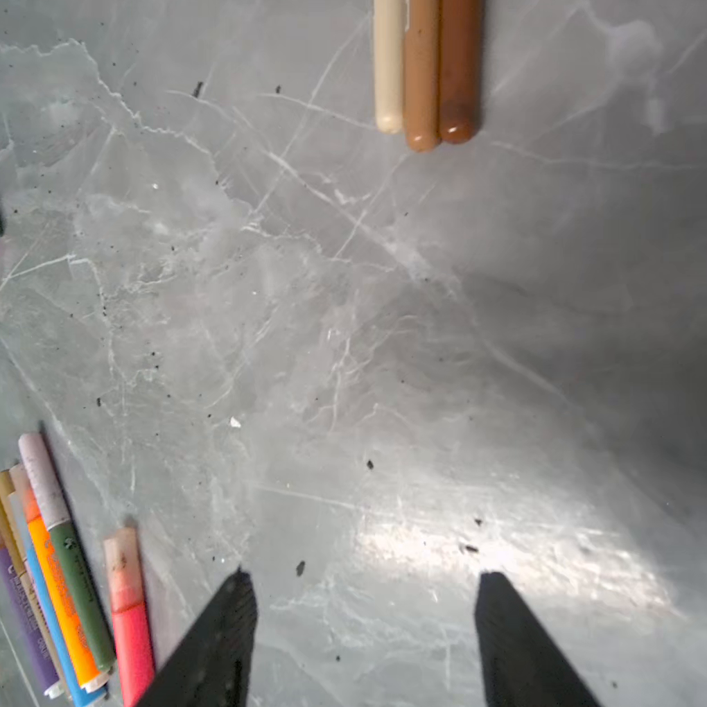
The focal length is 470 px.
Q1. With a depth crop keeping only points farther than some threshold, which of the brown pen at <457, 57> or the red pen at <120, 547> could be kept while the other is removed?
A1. the red pen

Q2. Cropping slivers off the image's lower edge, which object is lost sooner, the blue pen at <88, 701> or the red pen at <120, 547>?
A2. the blue pen

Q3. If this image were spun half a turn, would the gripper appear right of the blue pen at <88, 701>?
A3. no

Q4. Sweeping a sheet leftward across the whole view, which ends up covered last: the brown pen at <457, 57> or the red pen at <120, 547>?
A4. the red pen

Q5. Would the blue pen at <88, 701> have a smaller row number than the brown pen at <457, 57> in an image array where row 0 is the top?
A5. no

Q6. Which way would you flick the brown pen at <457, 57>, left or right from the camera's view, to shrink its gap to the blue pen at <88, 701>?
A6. left

